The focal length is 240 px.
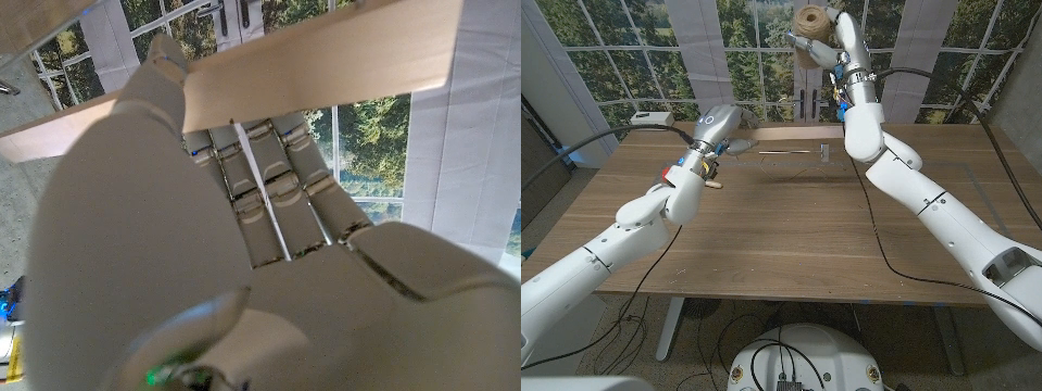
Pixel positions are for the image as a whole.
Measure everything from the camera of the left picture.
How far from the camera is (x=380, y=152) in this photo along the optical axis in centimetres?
49.0

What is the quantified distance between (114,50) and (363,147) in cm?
63.3

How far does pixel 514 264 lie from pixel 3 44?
1278mm

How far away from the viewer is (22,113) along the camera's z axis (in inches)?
27.56

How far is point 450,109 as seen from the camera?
1.424 feet

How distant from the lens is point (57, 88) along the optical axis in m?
0.703

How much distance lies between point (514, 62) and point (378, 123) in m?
0.170

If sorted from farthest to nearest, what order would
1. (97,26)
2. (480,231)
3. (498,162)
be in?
(97,26), (480,231), (498,162)

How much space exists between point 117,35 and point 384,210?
72.3 cm

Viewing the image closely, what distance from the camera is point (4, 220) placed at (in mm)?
659

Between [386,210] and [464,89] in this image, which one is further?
[386,210]

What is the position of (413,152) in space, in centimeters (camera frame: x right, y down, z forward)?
(26.7, -6.9, 47.4)

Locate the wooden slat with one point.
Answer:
[322,65]

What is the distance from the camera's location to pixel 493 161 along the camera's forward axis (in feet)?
1.451

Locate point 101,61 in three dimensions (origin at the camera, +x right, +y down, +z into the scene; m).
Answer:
(-0.432, -0.334, 0.611)

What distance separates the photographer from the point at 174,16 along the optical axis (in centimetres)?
50.7

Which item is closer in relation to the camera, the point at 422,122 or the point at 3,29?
the point at 422,122

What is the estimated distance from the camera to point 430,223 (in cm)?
51.1
